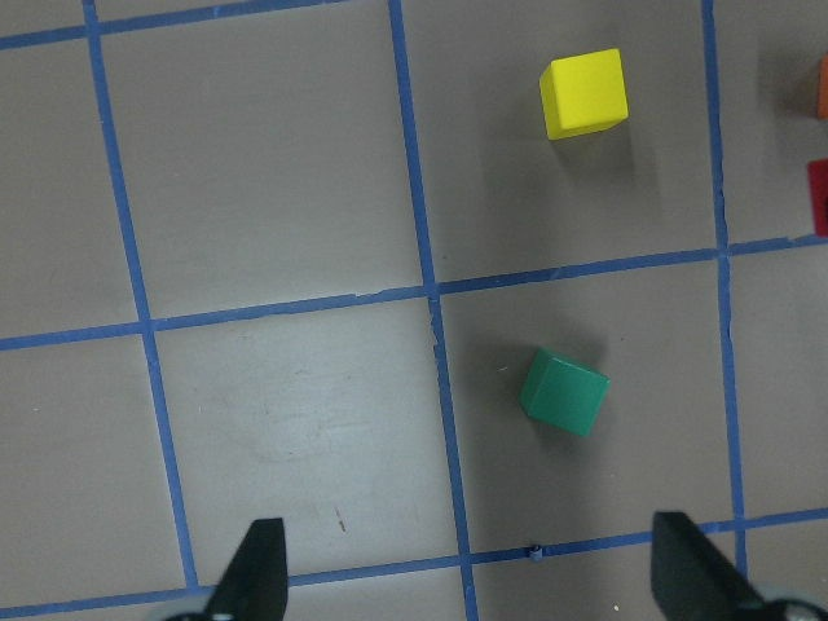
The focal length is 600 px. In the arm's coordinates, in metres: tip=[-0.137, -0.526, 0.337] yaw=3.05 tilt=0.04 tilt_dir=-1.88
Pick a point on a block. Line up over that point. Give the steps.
Block: at (582, 87)
Where the gripper would land: (432, 351)
Error right in the picture ≈ 0.109 m
Error up in the picture ≈ 0.197 m
Picture right, in the arm's axes = (cos(yaw), sin(yaw)) = (cos(3.05), sin(3.05)) = (-0.996, 0.091)
Picture up, in the arm's axes = (-sin(yaw), cos(yaw)) = (-0.091, -0.996)
Move = error right × picture right + error up × picture up = 0.109 × (-0.996, 0.091) + 0.197 × (-0.091, -0.996) = (-0.126, -0.186) m
Target = tip + move = (-0.137, -0.526) + (-0.126, -0.186) = (-0.263, -0.712) m
Length of the move = √((-0.126)² + (-0.186)²) = 0.225 m
Lined up before moving (within 0.02 m)? 0.225 ≥ 0.02, so no
